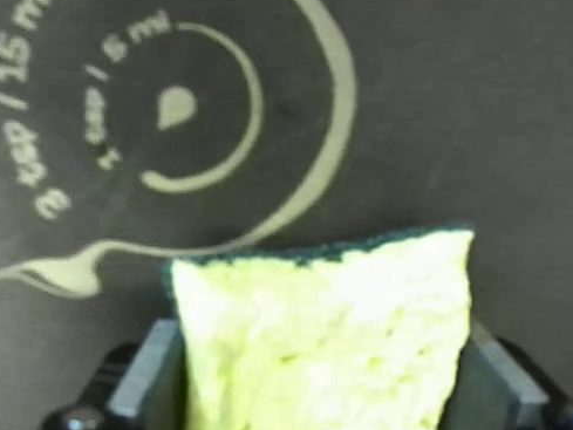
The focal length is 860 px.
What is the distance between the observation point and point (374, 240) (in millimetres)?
154

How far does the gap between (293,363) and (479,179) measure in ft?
0.16

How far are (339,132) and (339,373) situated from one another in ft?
0.14

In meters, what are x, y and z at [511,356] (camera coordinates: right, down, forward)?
(0.037, 0.024, 0.150)

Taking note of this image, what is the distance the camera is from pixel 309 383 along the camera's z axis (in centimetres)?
14.9

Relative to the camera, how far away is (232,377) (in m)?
0.15

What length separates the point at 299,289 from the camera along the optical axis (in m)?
0.15

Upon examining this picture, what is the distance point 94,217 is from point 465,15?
72 millimetres

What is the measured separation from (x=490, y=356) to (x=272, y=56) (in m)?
0.06

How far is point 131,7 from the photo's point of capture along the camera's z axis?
14.1cm

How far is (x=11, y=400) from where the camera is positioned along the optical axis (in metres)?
0.16

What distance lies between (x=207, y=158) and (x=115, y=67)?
23mm

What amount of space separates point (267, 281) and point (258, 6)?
0.150 ft

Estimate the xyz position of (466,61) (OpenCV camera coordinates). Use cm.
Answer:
(3.0, -2.6, 15.6)

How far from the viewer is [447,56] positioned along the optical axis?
0.508 ft

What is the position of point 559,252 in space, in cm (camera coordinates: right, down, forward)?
(5.0, 0.7, 17.3)

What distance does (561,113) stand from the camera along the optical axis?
16.3cm

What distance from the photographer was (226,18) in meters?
0.14
